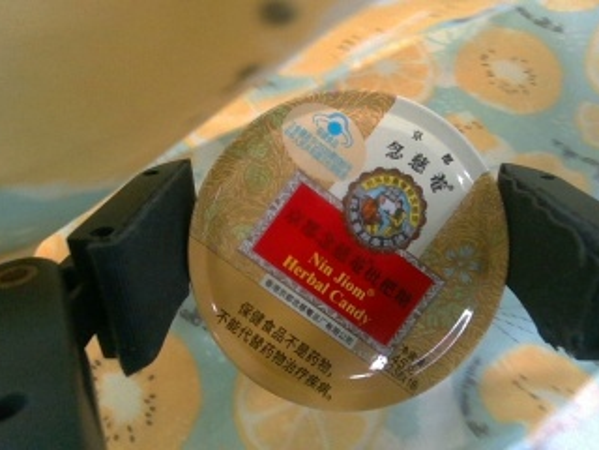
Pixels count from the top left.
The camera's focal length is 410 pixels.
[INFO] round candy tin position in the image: column 349, row 248
